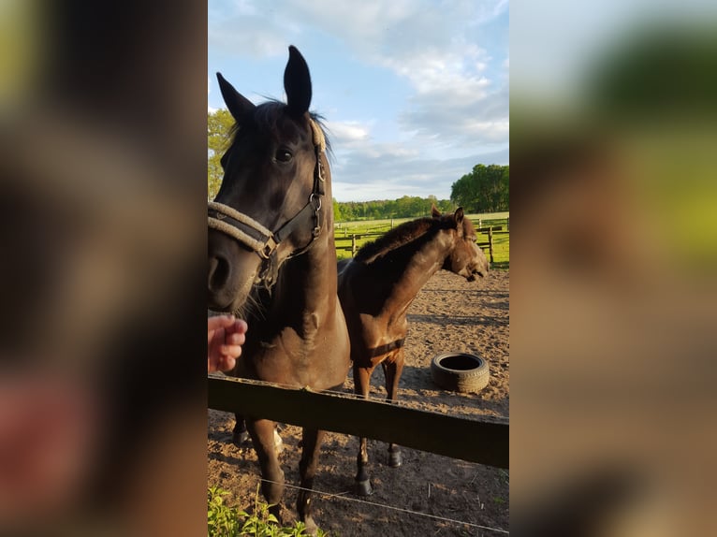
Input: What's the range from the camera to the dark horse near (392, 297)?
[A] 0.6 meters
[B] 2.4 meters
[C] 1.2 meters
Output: B
